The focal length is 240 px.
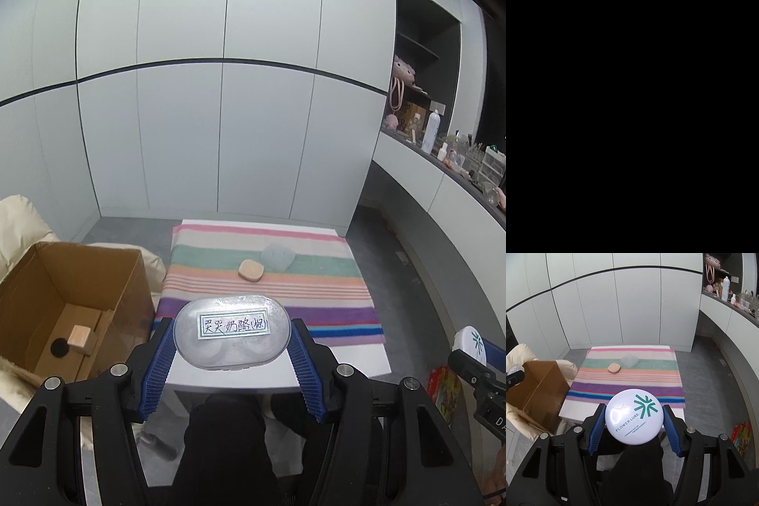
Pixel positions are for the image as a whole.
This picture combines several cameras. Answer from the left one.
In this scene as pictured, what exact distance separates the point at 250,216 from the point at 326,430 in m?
1.349

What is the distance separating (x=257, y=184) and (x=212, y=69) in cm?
73.5

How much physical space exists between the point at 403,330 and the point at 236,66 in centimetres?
162.3

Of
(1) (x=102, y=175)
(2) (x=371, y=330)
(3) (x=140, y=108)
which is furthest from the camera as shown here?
(1) (x=102, y=175)

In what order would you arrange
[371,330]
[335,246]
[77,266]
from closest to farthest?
[77,266]
[371,330]
[335,246]

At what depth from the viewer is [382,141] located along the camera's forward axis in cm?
111.6

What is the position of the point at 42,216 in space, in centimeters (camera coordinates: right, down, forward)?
(-110.1, -21.0, 88.9)

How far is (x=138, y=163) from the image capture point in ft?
4.209

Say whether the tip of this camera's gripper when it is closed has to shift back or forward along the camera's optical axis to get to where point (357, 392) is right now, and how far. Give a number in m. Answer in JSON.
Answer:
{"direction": "back", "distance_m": 0.067}

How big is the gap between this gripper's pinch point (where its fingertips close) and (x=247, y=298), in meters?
0.024

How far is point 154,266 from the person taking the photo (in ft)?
1.839

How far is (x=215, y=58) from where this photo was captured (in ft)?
2.974

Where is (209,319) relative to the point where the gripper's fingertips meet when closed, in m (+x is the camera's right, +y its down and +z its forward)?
(-0.008, -0.009, -0.018)

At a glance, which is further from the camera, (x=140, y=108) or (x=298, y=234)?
(x=140, y=108)

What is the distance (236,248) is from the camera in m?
0.699

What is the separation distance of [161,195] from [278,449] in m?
1.508

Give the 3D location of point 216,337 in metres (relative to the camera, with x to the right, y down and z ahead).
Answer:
(-0.017, 0.040, 0.106)

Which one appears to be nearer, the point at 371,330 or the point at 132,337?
the point at 132,337

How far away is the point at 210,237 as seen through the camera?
72.4cm

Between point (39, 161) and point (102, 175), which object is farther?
point (102, 175)

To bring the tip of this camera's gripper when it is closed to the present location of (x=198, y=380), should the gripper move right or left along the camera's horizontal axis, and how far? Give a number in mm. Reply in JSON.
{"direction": "left", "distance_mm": 88}

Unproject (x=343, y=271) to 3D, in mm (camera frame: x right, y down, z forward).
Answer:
(273, 53, 682)

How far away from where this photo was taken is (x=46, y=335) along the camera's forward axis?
405mm

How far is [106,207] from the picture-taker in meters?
1.470

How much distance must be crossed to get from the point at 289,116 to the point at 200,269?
0.985 meters

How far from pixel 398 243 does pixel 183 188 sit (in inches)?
66.01

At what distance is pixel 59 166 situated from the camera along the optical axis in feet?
3.151
